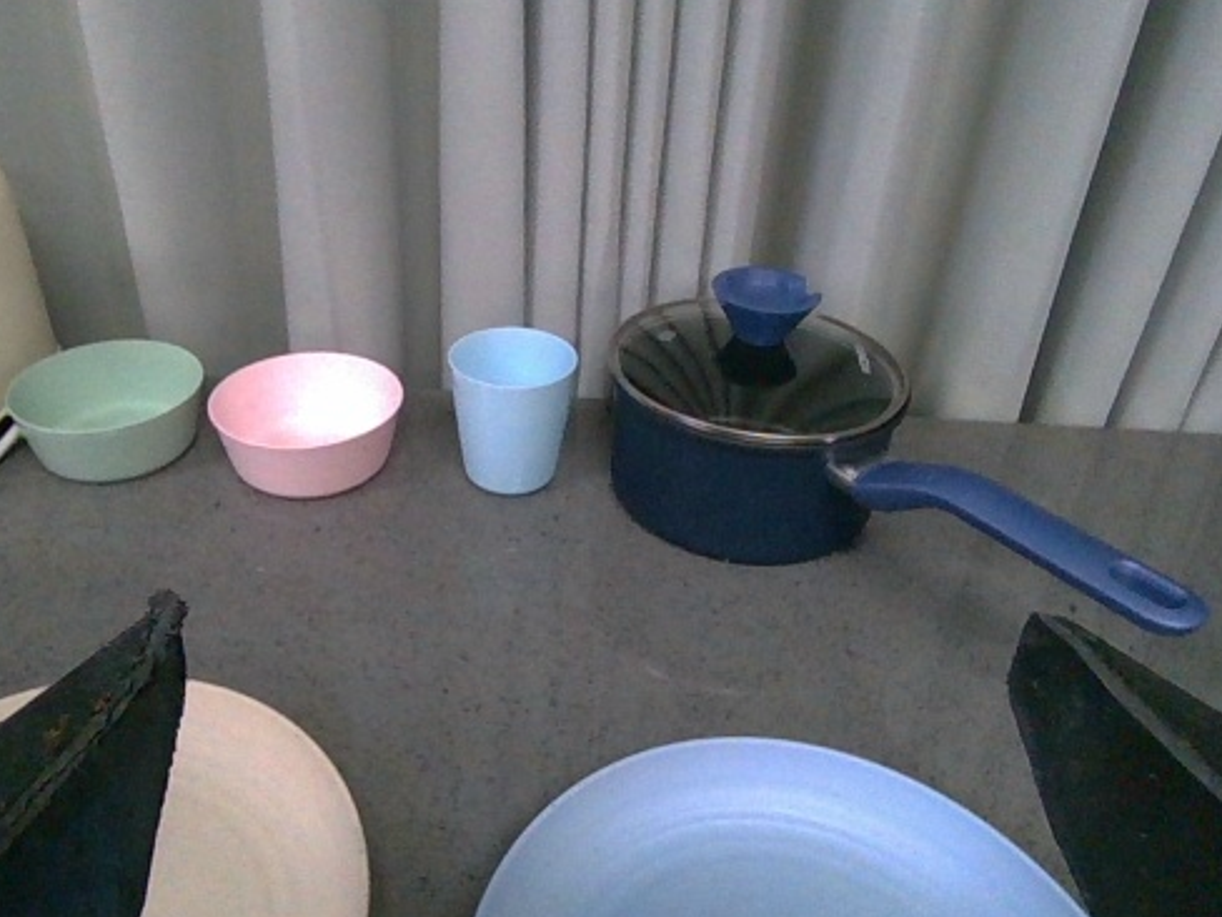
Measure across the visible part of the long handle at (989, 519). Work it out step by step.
Actual size ≈ 16.8 cm
Endpoints: (858, 463), (1205, 613)
Size in pixels = √((1205 - 858)² + (613 - 463)²) = 378 px
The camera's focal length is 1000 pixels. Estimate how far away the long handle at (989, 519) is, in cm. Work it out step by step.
Depth = focal length × actual size / size in pixels = 1000 × 16.8 / 378 = 44.4 cm
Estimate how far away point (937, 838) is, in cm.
37.4
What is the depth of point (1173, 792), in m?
0.079
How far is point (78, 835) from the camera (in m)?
0.078
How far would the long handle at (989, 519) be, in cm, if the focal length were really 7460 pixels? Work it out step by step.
Depth = focal length × actual size / size in pixels = 7460 × 16.8 / 378 = 331.6 cm
